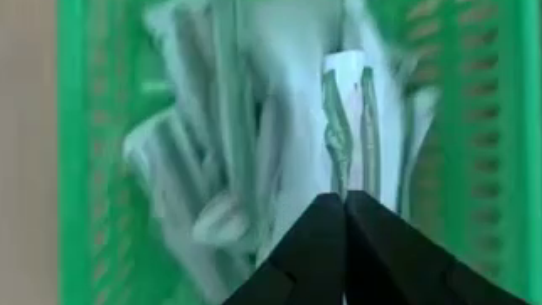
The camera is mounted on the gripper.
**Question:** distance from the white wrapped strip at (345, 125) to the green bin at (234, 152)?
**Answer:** About 32 millimetres.

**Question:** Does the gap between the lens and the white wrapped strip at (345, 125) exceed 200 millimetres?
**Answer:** No.

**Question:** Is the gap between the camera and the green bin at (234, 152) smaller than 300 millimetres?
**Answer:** Yes.

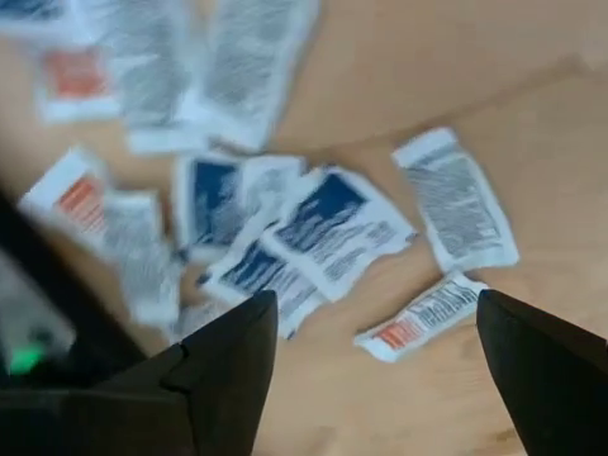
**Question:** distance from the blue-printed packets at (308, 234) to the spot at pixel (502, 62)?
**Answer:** About 89 millimetres.

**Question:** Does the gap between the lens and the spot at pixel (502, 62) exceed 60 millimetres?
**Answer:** Yes.

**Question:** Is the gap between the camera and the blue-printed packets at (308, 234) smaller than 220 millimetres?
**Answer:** Yes.

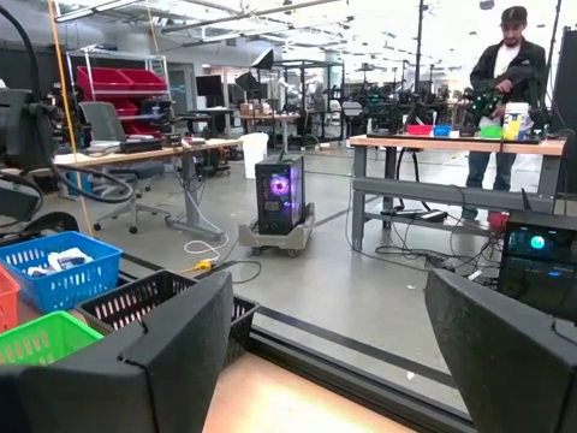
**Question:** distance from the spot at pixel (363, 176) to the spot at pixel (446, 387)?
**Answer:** About 1460 millimetres.

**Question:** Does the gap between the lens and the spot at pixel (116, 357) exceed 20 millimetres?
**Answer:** Yes.

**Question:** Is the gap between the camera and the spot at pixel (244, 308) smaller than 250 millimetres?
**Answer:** No.

